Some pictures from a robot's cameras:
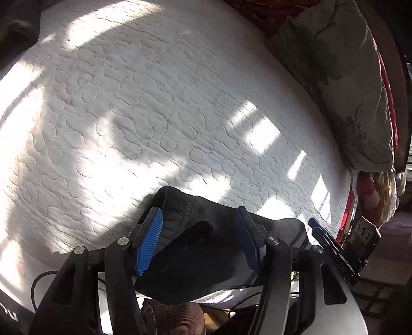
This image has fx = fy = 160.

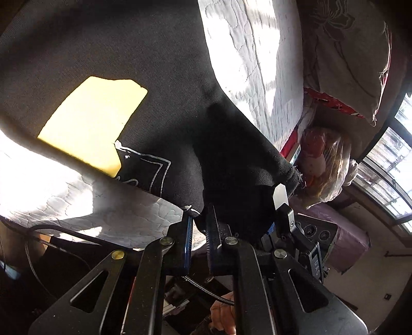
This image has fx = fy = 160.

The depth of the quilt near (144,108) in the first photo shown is 14.4 cm.
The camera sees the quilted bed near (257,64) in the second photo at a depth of 16.7 cm.
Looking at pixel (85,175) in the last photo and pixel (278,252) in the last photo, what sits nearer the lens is pixel (278,252) in the last photo.
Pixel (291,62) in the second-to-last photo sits 25.5 cm from the camera.
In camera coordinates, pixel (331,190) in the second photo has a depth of 72.9 cm.
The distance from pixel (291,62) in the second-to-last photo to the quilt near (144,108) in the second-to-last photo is 34.4 cm.
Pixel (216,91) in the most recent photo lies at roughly 13.9 cm from the camera.
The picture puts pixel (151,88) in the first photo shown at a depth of 14.7 cm.
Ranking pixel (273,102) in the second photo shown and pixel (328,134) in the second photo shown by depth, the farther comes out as pixel (328,134) in the second photo shown.
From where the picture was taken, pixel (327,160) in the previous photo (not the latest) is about 33.6 cm away.
